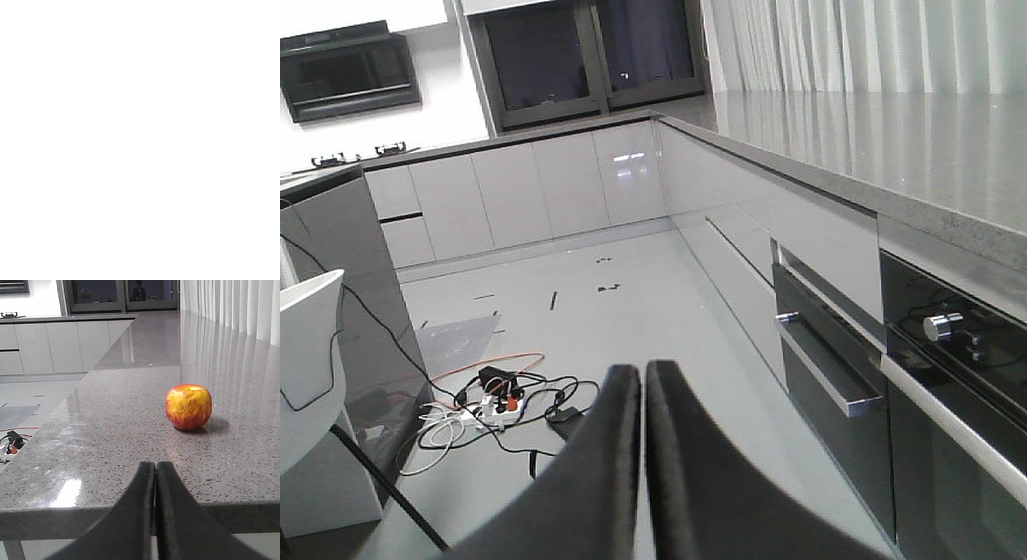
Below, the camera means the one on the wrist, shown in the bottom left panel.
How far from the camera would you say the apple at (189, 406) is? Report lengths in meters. About 0.419 meters.
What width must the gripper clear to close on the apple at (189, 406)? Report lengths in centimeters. About 7.0 centimeters.
